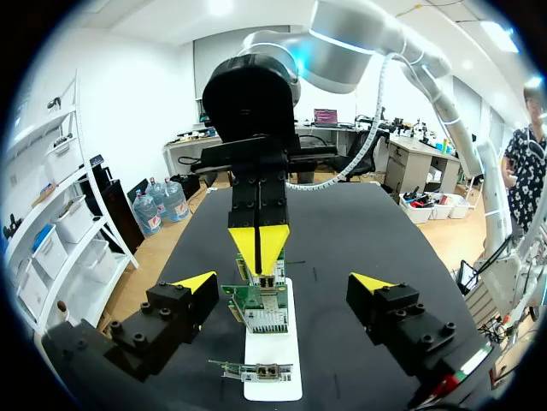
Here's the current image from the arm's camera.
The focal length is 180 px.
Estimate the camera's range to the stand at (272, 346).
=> 8.4 inches.
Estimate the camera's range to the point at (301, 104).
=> 99.6 inches.
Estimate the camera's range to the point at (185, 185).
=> 86.6 inches.
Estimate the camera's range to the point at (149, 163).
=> 75.1 inches.
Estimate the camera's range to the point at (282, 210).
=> 5.3 inches.
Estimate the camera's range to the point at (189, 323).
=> 2.4 inches.
